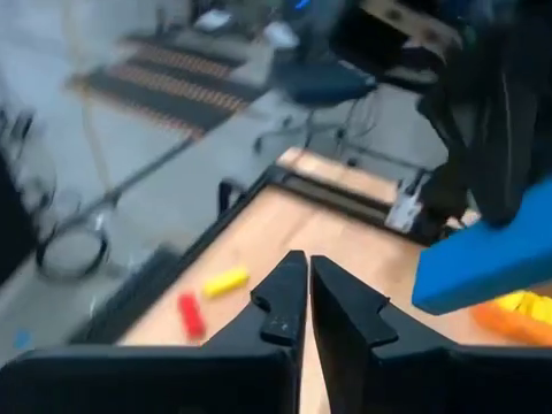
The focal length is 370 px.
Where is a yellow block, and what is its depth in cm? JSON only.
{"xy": [225, 282], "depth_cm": 63.3}
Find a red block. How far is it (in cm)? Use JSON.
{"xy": [188, 304], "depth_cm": 59.3}
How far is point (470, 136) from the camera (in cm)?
15.9
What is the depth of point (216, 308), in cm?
60.8
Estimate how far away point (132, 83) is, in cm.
313.5
